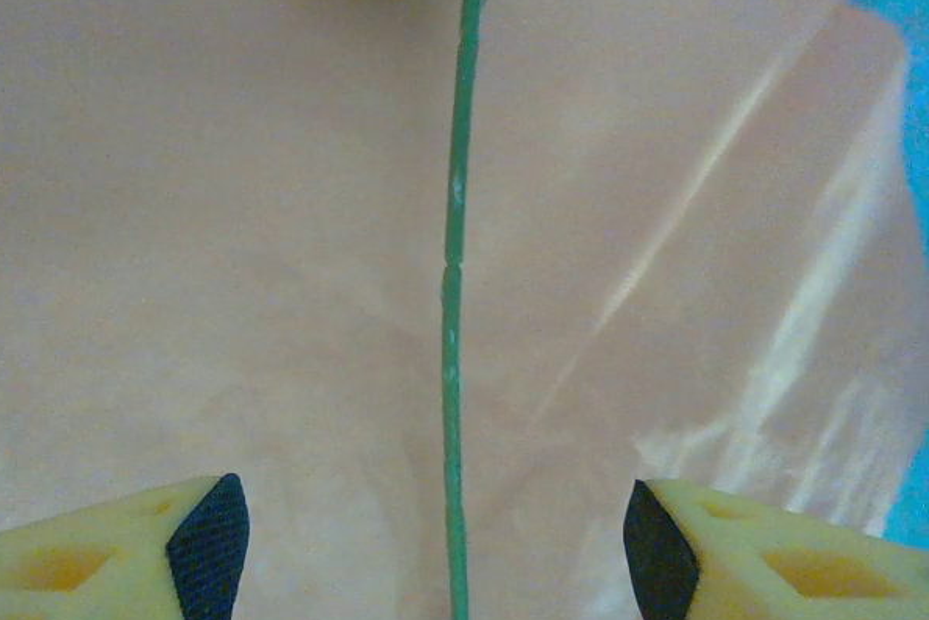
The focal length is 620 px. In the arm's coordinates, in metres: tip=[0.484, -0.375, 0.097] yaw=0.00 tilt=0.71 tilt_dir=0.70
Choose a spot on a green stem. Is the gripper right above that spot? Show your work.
Green stem: pixel (453, 295)
Spot straight below the gripper: (277, 375)
Gap right in the image ≈ 0.054 m
Gap up in the image ≈ 0.018 m
Image right, in the arm's axes = (cos(yaw), sin(yaw)) = (cos(0.00), sin(0.00)) = (1.000, 0.000)
Image up, in the arm's axes = (-sin(yaw), cos(yaw)) = (0.000, 1.000)
Move = gap right × image right + gap up × image up = 0.054 × (1.000, 0.000) + 0.018 × (0.000, 1.000) = (0.054, 0.018) m
New position = tip + move = (0.484, -0.375) + (0.054, 0.018) = (0.538, -0.357) m
Length of the move = √(0.054² + 0.018²) = 0.057 m
Lined up (within 0.02 m)? 0.057 ≥ 0.02, so no
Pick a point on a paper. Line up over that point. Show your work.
Paper: pixel (164, 217)
Spot straight below the gripper: (277, 375)
Gap right in the image ≈ -0.026 m
Gap up in the image ≈ 0.040 m
Image right, in the arm's axes = (cos(yaw), sin(yaw)) = (cos(0.00), sin(0.00)) = (1.000, 0.000)
Image up, in the arm's axes = (-sin(yaw), cos(yaw)) = (0.000, 1.000)
Move = gap right × image right + gap up × image up = -0.026 × (1.000, 0.000) + 0.040 × (0.000, 1.000) = (-0.026, 0.040) m
New position = tip + move = (0.484, -0.375) + (-0.026, 0.040) = (0.458, -0.335) m
Length of the move = √((-0.026)² + 0.040²) = 0.048 m
Already lined up (within 0.02 m)? 0.048 ≥ 0.02, so no
